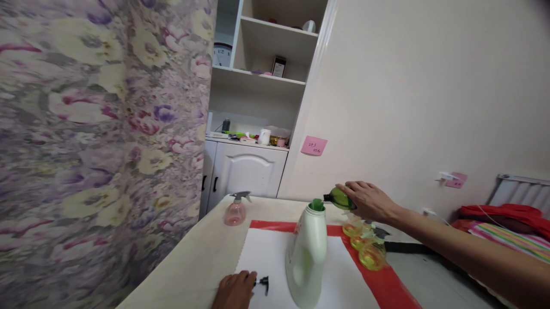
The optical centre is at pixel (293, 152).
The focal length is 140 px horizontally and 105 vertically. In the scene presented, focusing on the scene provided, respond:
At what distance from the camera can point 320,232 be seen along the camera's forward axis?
379 millimetres

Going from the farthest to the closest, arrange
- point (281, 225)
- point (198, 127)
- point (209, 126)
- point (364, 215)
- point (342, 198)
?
point (209, 126)
point (281, 225)
point (198, 127)
point (342, 198)
point (364, 215)

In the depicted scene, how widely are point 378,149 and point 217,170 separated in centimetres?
104.6

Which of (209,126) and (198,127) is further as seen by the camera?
(209,126)

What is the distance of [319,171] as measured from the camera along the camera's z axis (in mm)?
935

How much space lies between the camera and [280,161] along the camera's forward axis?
0.86m

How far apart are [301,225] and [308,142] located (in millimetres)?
578

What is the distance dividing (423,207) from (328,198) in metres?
1.30

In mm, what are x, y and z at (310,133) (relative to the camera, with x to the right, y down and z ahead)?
(101, -154, 830)

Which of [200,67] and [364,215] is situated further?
[200,67]

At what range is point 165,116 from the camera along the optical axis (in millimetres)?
430

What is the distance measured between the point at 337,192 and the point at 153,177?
0.59 m

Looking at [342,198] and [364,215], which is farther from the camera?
[342,198]

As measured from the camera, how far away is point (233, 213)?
0.61 m

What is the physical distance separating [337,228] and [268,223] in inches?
13.36

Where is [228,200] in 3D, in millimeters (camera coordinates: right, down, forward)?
(-359, 348, 770)

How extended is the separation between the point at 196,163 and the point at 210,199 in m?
0.56

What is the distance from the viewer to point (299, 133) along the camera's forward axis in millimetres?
826

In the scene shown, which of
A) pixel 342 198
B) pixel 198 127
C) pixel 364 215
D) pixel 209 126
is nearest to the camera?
pixel 364 215

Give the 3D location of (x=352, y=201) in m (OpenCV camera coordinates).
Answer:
(0.147, 0.159, 0.346)

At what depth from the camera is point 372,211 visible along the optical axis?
0.990ft

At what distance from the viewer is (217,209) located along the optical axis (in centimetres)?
67.4

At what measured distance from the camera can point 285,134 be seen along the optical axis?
3.539 ft
